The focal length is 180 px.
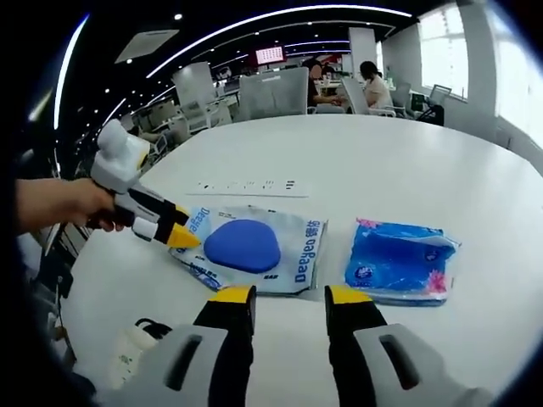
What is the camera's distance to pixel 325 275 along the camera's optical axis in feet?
0.65

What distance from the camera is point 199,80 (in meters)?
3.83

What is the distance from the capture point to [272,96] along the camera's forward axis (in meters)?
0.87

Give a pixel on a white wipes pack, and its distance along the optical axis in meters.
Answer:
[254,249], 0.225 meters

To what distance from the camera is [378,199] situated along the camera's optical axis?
280 millimetres

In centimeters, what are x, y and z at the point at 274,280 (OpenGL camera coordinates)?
(-1.5, -8.5, -19.3)

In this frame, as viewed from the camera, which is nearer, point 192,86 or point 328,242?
point 328,242

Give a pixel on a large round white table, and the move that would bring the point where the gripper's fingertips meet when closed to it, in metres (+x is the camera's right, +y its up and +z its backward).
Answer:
(407,161), offset (0.284, 0.165, -0.233)

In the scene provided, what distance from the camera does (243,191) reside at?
1.177 feet

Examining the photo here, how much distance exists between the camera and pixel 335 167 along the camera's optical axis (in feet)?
1.23

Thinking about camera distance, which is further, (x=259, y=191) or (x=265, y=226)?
(x=259, y=191)

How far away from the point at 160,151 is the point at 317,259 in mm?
4122

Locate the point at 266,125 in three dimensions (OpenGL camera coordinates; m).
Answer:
(-0.088, 0.344, -0.713)

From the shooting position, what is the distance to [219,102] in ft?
9.74

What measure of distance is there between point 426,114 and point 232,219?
2495 millimetres

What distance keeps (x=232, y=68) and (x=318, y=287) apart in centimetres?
413.4

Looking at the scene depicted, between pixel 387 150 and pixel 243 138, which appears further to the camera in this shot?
pixel 243 138

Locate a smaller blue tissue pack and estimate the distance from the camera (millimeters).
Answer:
(394, 262), 165 millimeters

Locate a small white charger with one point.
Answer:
(126,352)

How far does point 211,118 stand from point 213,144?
265.4 centimetres

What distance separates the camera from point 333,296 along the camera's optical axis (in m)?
0.09
